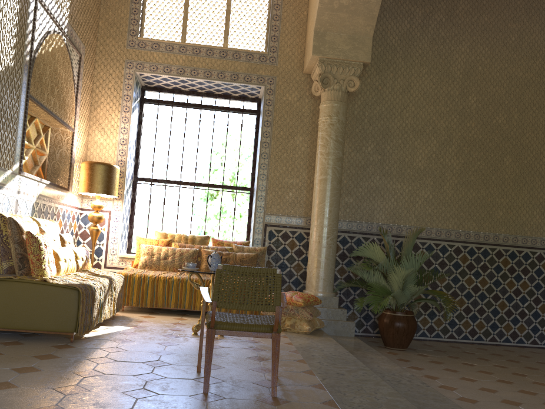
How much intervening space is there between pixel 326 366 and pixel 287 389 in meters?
1.31

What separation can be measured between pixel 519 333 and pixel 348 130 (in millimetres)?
6089

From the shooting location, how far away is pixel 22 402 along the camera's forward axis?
406 centimetres

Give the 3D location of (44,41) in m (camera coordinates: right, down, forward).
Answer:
(-3.54, -2.53, 8.25)

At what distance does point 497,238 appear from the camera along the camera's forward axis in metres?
11.9

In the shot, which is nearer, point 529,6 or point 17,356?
point 17,356

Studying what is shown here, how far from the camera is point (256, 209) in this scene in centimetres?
1142

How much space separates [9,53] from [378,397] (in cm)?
631

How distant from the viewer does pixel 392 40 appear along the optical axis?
12.0 meters

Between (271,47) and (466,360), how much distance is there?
7635 millimetres

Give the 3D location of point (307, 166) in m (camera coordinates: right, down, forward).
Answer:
(0.78, -0.84, 11.62)

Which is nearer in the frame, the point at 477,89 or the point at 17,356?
the point at 17,356

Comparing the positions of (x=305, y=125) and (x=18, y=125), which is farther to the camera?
(x=305, y=125)

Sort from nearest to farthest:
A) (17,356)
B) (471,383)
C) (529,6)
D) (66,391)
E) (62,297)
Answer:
(66,391), (17,356), (62,297), (471,383), (529,6)

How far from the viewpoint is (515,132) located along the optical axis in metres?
12.2

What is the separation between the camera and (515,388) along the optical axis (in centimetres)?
760

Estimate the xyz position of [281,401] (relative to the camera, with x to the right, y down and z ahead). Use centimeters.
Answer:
(8, 181, 467)

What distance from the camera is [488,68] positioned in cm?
1223

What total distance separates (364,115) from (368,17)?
2106 mm

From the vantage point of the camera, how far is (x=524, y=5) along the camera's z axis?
1243 centimetres

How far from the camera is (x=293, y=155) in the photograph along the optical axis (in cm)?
1161

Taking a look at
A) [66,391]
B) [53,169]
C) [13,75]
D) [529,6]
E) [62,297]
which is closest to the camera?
[66,391]

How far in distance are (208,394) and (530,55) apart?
1135 centimetres
